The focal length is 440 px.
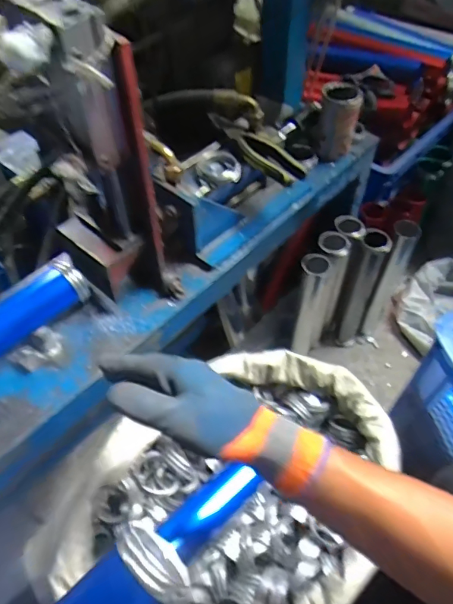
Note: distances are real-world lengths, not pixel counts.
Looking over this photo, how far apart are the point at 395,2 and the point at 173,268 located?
3.886 feet

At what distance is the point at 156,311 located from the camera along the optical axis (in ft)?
1.962

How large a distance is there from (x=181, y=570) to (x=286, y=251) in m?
0.812

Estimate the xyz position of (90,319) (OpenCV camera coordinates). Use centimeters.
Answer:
(-18.1, 2.4, 58.9)

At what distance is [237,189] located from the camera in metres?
0.671

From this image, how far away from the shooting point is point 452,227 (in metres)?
1.113

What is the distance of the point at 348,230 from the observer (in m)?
0.896

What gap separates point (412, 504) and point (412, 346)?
821 mm

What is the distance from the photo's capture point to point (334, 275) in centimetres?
89.7

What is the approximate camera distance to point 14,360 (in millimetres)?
531

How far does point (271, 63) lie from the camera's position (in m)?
0.747

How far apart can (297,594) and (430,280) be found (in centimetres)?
83.3

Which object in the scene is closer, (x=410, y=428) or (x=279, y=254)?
(x=410, y=428)

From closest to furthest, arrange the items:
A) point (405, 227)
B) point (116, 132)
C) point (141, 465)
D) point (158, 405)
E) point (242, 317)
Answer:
1. point (158, 405)
2. point (116, 132)
3. point (141, 465)
4. point (405, 227)
5. point (242, 317)

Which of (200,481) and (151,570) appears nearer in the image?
(151,570)

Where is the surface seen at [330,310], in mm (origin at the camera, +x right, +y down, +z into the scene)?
(237, 19, 1016)

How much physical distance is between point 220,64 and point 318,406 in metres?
0.563

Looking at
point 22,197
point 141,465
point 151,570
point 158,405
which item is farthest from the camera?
point 22,197

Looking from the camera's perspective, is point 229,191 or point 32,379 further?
point 229,191

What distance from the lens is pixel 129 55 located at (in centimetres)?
38.1

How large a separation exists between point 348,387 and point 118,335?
31.9 centimetres

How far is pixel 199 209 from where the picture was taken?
58.3 cm

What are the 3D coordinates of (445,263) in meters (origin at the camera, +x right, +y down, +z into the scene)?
(0.553, -0.096, 1.121)
